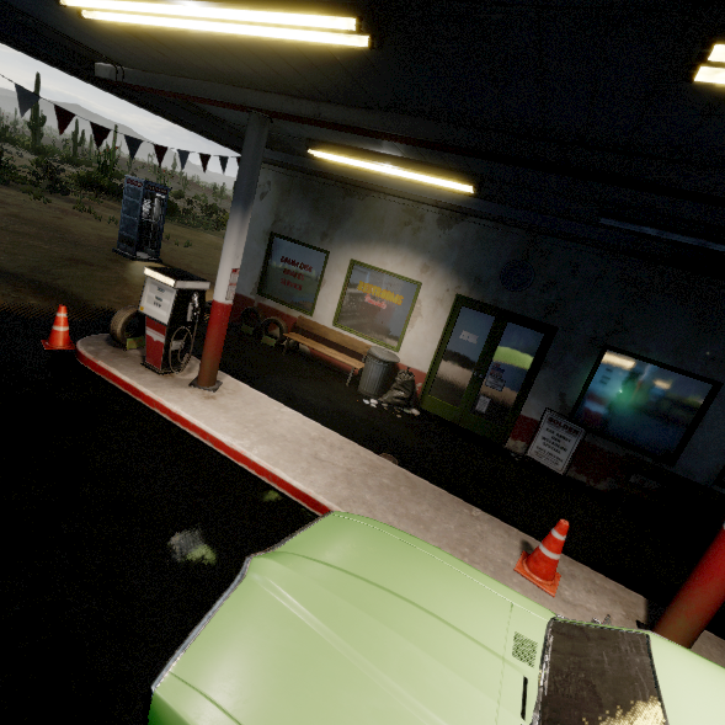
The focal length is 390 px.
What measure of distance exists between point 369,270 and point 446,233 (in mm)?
1800

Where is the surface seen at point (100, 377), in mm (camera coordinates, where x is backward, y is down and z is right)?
(-5798, 211, -3901)

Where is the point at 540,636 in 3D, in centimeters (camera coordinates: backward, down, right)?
(-255, 173, 113)

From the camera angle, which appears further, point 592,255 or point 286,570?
point 592,255

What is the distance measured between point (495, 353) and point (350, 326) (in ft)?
10.6

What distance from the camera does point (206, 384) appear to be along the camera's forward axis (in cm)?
601

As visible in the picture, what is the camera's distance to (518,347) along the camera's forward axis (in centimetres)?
763

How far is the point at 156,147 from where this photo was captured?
6927 mm

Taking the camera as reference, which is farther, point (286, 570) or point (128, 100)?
point (128, 100)

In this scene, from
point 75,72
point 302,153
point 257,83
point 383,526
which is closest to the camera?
point 383,526

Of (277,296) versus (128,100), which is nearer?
(128,100)

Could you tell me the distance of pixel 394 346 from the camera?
8.65m

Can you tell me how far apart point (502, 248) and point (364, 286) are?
9.66 ft

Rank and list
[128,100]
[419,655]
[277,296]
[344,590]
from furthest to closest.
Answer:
1. [277,296]
2. [128,100]
3. [344,590]
4. [419,655]

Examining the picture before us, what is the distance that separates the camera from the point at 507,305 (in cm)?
751

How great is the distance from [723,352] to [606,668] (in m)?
6.25

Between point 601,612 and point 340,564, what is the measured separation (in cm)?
318

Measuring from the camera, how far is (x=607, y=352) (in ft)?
22.9

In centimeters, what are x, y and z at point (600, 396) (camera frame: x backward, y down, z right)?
(-714, 60, 425)

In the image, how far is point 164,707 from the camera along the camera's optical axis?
1.78 m

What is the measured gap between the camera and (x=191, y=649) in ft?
6.64

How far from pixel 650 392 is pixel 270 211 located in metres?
8.68

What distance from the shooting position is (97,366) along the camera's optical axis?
19.1 ft
